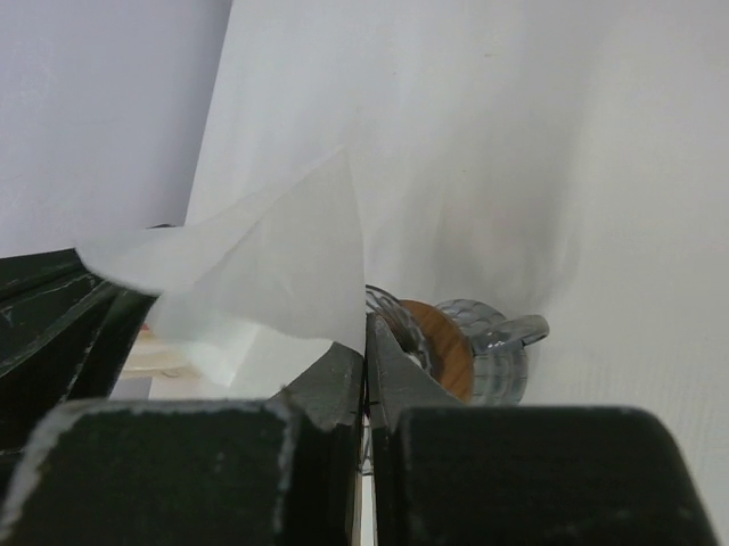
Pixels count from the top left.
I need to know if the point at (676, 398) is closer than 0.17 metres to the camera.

Nope.

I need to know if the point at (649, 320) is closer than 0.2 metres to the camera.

Nope.

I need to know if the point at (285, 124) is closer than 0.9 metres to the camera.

Yep.

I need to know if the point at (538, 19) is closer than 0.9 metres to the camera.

Yep.

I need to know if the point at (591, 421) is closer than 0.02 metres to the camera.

Nope.

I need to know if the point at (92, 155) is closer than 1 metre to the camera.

Yep.

